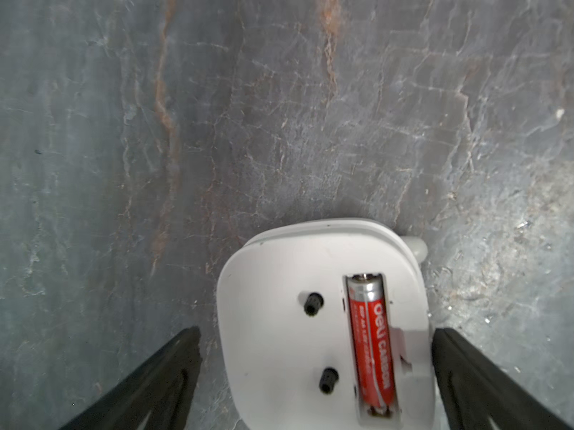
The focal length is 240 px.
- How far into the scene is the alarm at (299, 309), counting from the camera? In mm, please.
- 101 millimeters
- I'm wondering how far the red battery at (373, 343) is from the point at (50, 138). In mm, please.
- 250 millimeters
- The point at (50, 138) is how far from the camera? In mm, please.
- 194 millimeters
